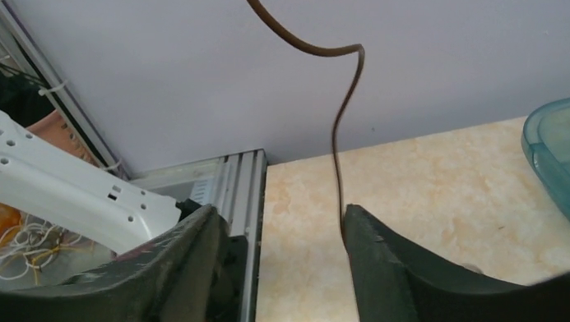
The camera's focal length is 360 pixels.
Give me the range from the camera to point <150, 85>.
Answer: 61.1 centimeters
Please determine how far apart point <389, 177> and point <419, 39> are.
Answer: 22.1 centimeters
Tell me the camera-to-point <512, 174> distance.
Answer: 49.2 centimeters
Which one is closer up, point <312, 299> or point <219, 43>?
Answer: point <312, 299>
